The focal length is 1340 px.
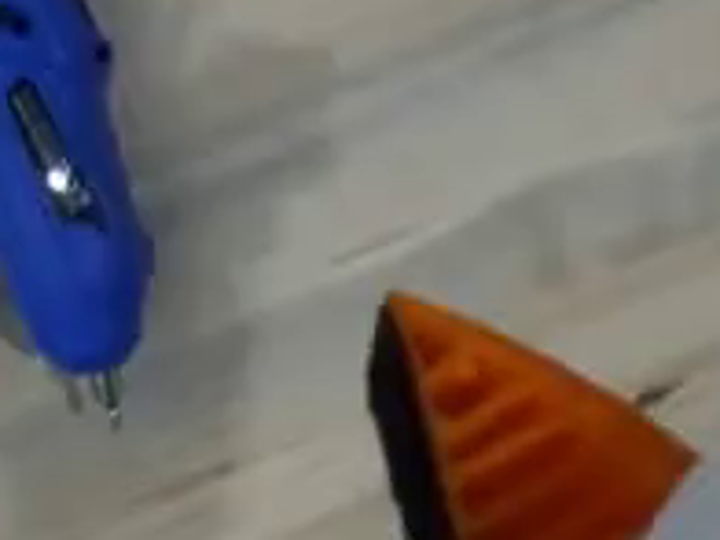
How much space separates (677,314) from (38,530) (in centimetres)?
25.3

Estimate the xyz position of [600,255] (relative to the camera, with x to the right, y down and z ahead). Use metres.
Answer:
(0.084, -0.005, 0.525)

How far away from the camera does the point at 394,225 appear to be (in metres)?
0.488

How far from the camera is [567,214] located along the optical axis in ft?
1.692

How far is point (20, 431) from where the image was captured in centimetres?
44.4

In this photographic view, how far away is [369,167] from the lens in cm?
48.0

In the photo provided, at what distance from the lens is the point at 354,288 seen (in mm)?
486

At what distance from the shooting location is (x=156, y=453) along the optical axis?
1.532ft

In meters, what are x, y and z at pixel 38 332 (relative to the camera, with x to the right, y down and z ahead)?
(-0.098, 0.019, 0.403)

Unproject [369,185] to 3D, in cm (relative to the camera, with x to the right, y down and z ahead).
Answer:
(0.2, -2.9, 48.1)

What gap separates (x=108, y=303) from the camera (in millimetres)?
404

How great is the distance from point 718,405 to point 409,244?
149mm

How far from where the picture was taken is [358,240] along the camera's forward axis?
0.483 meters

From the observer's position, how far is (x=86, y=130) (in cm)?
39.3
